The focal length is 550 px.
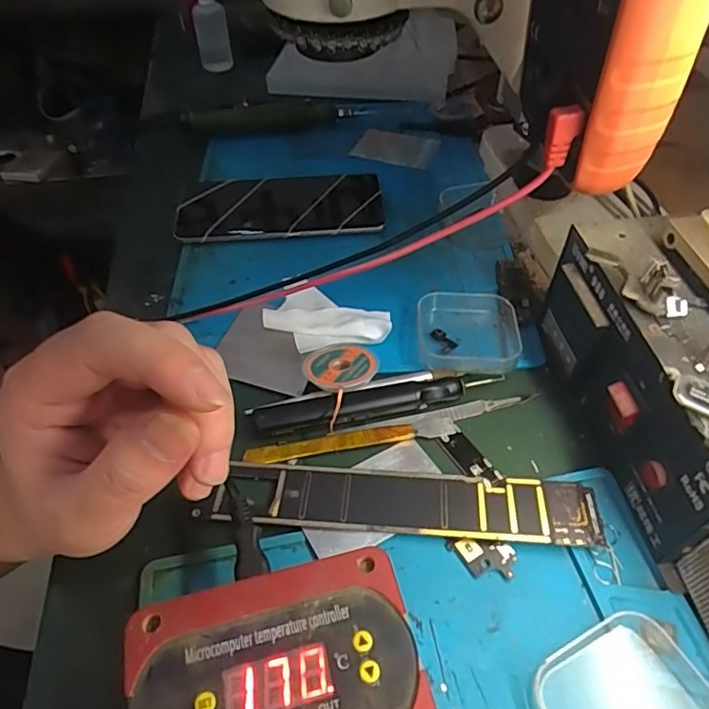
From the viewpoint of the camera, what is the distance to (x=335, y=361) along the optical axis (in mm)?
340

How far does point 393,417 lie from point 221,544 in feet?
0.385

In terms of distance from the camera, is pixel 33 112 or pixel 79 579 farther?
pixel 33 112

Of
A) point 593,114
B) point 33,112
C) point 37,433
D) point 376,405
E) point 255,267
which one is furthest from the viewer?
point 33,112

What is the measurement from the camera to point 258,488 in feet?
0.984

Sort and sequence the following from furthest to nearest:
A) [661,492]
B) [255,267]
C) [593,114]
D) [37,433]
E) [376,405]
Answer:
[255,267] > [376,405] > [661,492] > [593,114] > [37,433]

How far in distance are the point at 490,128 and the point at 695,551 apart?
0.388 meters

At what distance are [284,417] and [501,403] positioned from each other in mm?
130

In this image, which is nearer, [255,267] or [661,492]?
[661,492]

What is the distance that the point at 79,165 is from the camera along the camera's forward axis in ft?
3.059

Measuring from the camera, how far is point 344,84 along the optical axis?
1.821ft

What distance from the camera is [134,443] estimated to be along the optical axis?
16.8 centimetres

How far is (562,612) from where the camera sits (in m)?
0.255

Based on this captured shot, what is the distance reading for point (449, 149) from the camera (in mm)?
511

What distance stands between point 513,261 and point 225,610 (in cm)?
30.7

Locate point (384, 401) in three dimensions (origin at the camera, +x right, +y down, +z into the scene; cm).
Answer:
(1.8, 2.8, 32.5)

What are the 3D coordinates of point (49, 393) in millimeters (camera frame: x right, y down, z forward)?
(-96, 12, 174)

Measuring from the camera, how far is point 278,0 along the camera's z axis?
1.152ft

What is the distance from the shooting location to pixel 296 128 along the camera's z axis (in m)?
0.540

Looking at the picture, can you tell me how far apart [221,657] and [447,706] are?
4.04 inches

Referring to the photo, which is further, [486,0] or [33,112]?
[33,112]

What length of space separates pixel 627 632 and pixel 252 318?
0.894 feet

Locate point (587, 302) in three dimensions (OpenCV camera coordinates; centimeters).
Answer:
(12.2, -2.7, 29.0)
